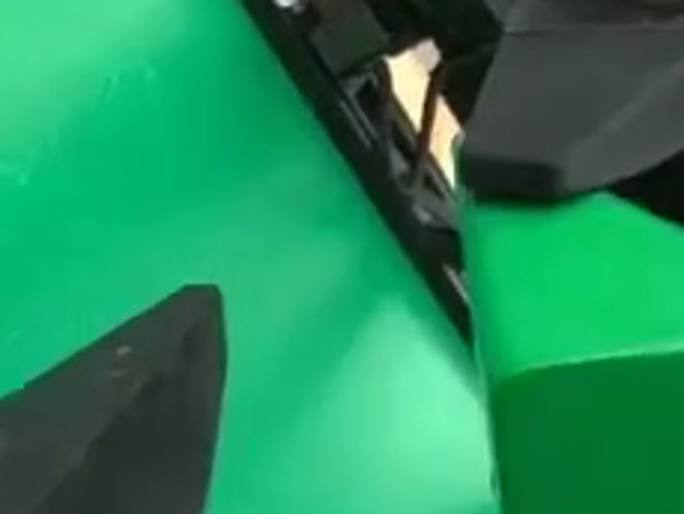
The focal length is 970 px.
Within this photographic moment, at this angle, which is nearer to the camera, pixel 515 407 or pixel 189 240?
pixel 515 407

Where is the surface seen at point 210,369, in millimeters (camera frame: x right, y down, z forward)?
(-13, 11, 100)

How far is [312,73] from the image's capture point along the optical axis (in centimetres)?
56.0

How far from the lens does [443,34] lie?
21.16 inches

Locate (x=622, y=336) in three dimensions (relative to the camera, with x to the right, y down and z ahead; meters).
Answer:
(0.019, 0.005, 0.066)

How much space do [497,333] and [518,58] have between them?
0.180ft

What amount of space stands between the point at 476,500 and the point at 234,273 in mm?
212

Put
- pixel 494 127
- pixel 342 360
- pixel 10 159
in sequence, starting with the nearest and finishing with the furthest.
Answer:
pixel 494 127
pixel 10 159
pixel 342 360

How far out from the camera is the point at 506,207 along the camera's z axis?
0.096 metres

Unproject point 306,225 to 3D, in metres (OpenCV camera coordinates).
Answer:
(-0.019, -0.018, 0.524)

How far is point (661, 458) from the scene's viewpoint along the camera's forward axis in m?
0.066

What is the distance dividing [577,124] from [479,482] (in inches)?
19.85

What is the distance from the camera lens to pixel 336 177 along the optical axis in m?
0.567

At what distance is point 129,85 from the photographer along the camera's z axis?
0.446 meters

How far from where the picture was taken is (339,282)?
1.747 ft

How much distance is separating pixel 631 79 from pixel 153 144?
0.361 metres

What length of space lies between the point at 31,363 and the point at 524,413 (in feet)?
1.032

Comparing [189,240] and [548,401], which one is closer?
[548,401]

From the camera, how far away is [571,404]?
0.065 m

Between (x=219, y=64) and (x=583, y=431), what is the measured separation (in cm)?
46.4

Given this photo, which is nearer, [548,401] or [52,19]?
[548,401]

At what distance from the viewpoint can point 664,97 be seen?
10.4cm

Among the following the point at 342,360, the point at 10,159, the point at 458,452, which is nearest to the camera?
the point at 10,159
